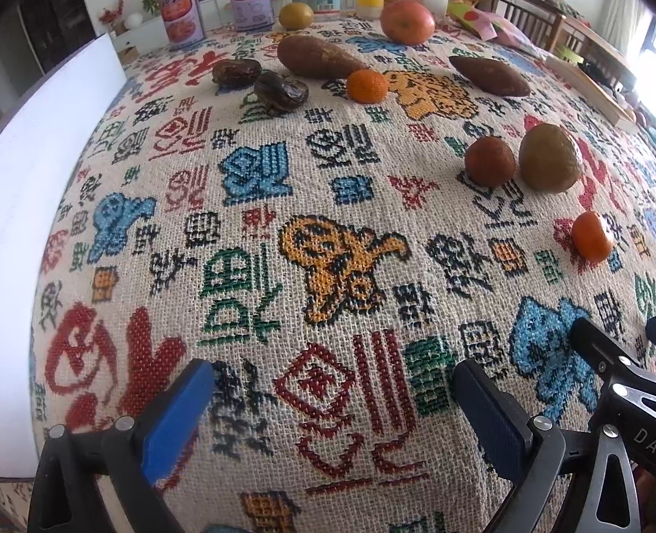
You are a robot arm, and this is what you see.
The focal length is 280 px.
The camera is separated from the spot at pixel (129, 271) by 134 mm.
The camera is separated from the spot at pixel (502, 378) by 104 mm.
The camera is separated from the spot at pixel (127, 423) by 59 mm.
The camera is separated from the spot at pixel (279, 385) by 108 mm.
